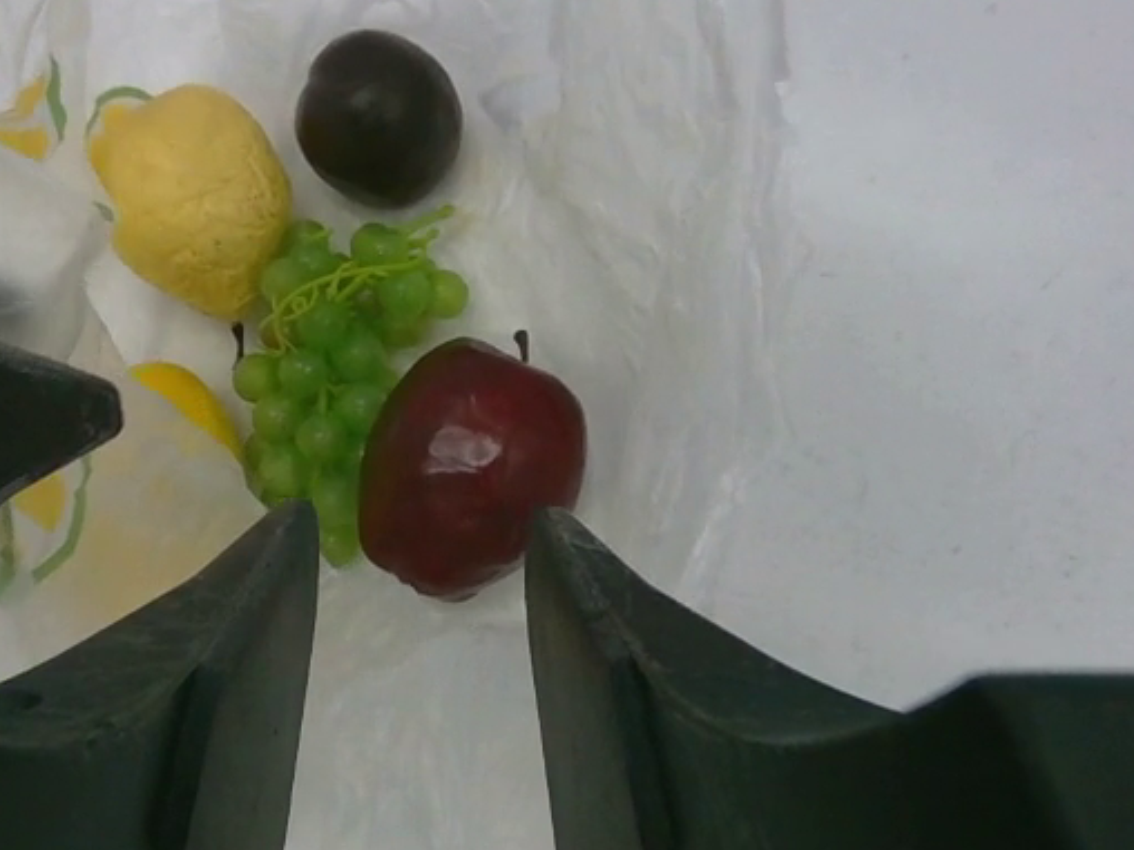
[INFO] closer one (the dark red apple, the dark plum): dark red apple
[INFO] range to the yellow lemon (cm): 34
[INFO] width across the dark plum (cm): 6
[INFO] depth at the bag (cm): 39
